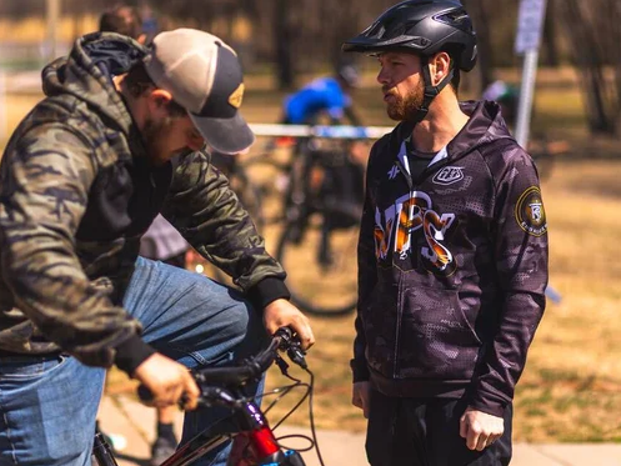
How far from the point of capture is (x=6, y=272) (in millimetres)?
5216

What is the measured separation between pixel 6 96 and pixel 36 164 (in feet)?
239

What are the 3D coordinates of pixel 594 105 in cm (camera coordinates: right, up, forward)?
(660, 297, 5535)

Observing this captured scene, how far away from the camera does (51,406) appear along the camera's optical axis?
5.88 meters

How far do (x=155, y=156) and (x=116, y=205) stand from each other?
155 millimetres

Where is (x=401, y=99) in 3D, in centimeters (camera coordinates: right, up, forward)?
(26, 38, 670)

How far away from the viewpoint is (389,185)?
6.94 m

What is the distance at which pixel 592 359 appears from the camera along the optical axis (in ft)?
50.5

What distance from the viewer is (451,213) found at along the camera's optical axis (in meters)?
6.57

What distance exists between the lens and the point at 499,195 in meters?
6.50

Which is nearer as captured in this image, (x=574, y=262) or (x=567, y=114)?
(x=574, y=262)

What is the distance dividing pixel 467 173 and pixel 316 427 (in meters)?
5.73

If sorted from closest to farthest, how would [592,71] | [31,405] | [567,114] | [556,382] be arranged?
[31,405]
[556,382]
[592,71]
[567,114]

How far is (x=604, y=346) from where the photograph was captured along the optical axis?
16.0m

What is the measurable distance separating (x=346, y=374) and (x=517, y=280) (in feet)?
27.1

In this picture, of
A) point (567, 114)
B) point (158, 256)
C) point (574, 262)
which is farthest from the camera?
point (567, 114)

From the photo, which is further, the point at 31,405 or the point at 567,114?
the point at 567,114

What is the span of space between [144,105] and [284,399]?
313 inches

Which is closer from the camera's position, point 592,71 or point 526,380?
point 526,380

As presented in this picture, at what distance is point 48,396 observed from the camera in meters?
5.89

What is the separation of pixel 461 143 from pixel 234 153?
123 cm

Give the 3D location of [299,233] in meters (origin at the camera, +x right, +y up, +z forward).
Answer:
(-0.09, 0.00, 18.55)

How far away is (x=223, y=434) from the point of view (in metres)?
6.07
